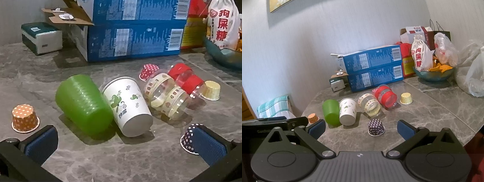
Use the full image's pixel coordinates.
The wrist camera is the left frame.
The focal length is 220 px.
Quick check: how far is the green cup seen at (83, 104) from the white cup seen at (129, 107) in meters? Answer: 0.067
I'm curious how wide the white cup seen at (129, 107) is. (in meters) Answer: 0.051
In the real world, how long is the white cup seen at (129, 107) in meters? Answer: 0.096
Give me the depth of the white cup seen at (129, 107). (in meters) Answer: 0.311
